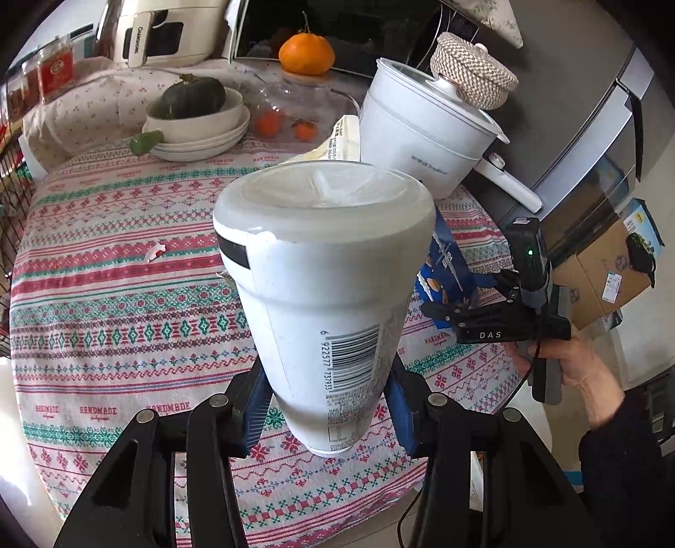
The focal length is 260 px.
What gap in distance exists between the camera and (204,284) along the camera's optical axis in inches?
8.87

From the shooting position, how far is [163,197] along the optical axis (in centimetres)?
25.7

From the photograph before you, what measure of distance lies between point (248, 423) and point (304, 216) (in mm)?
65

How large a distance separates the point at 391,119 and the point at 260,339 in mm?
353

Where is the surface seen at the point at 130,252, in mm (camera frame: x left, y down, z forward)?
(209, -34, 211)

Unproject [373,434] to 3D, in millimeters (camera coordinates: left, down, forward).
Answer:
(-39, 134, 201)

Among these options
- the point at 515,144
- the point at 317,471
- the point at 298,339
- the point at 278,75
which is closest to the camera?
the point at 298,339

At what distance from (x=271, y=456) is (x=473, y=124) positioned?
42.6cm

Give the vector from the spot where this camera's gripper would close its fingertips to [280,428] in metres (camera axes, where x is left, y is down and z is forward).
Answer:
(0.040, 0.081, 0.052)

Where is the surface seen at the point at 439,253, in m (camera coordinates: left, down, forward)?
(-0.122, -0.035, 0.271)

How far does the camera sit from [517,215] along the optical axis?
1.602 ft

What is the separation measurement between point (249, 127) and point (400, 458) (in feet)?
1.59

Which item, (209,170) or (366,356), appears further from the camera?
(209,170)

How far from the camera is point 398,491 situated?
0.591ft

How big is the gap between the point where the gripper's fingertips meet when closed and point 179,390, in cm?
13.8

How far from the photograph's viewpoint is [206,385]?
7.16 inches

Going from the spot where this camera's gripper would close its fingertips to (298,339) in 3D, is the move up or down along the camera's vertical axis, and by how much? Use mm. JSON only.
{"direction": "up", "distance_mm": 21}

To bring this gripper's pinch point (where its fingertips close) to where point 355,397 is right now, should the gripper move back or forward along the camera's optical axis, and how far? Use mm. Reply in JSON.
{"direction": "back", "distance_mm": 46}

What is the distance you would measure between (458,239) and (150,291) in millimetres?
429

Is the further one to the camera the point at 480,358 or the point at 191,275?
the point at 480,358

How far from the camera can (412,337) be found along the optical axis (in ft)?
0.88

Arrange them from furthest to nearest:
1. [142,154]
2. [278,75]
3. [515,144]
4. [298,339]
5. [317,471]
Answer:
[515,144] > [278,75] > [142,154] > [317,471] > [298,339]

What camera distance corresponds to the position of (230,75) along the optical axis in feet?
1.06

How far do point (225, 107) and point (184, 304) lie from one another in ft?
0.97

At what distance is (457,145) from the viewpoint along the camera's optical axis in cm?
29.2

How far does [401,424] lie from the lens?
0.08 meters

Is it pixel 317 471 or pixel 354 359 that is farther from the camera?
pixel 317 471
